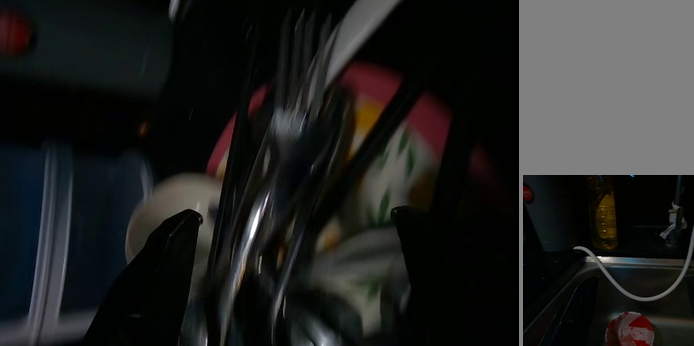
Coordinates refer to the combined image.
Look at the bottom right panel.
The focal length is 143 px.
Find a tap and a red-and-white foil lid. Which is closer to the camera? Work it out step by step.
Tap: at (675, 213), depth ≈ 36.5 cm
Red-and-white foil lid: at (629, 330), depth ≈ 41.2 cm
Comparison: 36.5 < 41.2
Closer to the camera: tap
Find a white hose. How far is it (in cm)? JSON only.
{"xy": [632, 296], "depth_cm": 38.1}
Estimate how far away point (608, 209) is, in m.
0.39
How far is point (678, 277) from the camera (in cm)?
37.3
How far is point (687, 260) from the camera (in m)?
0.36
